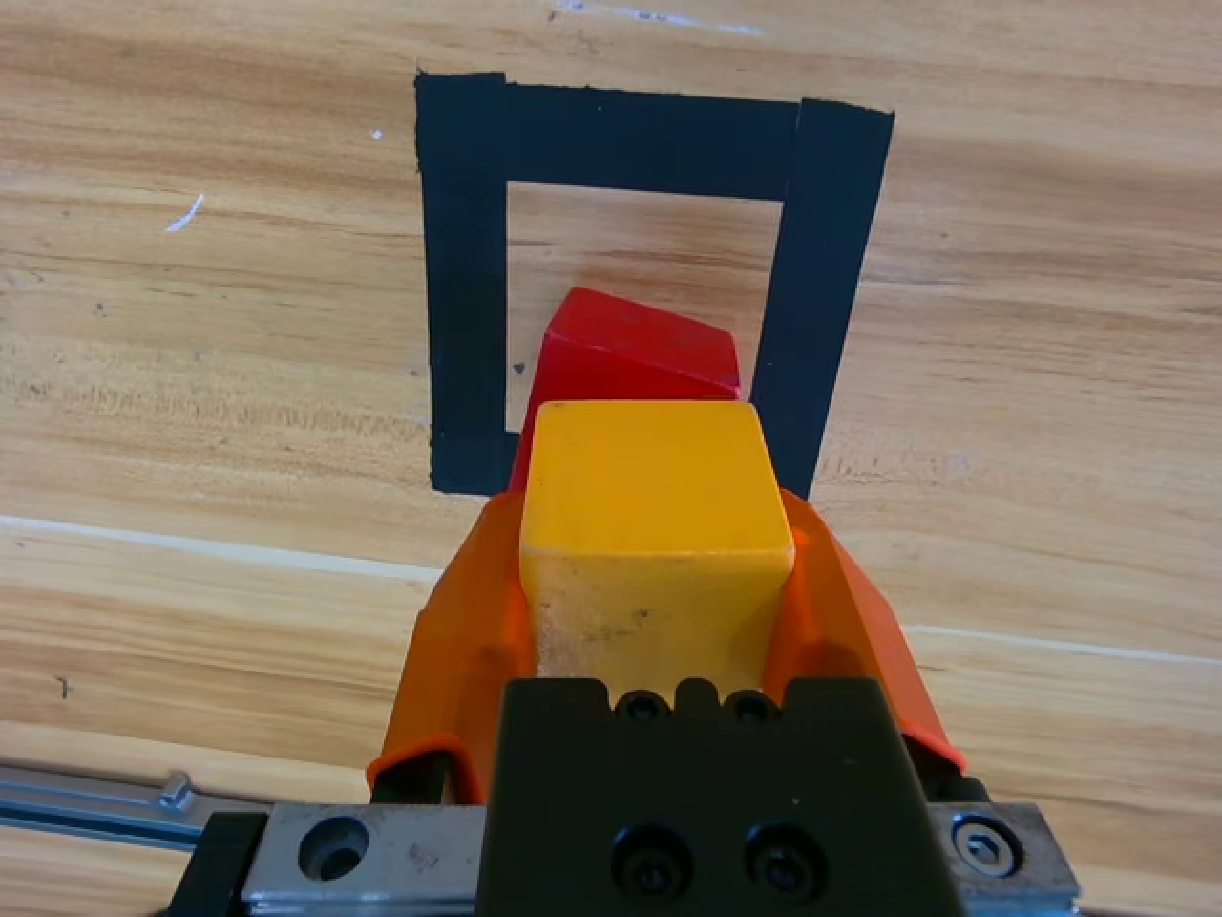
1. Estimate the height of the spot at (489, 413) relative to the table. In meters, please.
It's 0.000 m up.
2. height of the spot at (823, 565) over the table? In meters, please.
Its height is 0.078 m.
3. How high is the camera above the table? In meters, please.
The camera is at 0.178 m.
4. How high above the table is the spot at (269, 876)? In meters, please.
It's 0.133 m up.
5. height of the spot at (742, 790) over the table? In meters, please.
It's 0.128 m up.
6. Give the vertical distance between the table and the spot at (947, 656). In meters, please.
Its height is 0.000 m.
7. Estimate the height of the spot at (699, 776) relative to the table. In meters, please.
Its height is 0.127 m.
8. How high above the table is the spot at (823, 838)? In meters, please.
Its height is 0.132 m.
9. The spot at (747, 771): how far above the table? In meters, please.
It's 0.126 m up.
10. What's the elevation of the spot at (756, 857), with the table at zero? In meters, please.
It's 0.133 m up.
